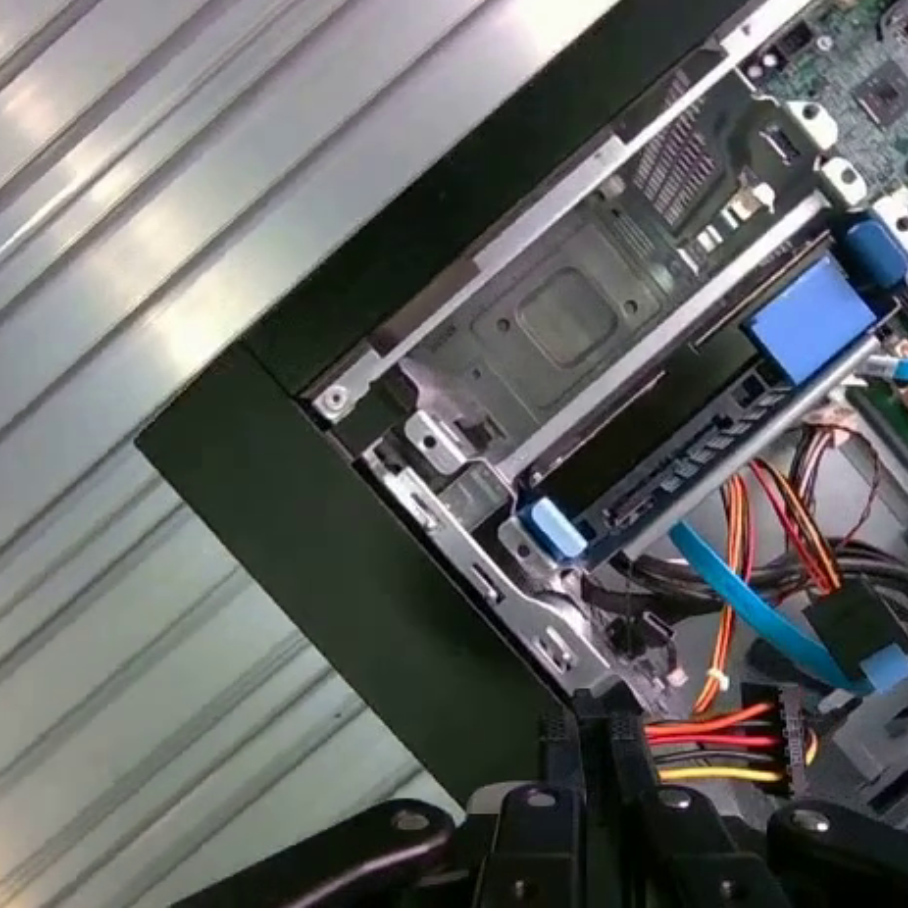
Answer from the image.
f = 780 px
Based on the photo, the length of the blue latch is estimated at 1.9 cm.
Of the drive cage and the disk, the camera is farther from the drive cage.
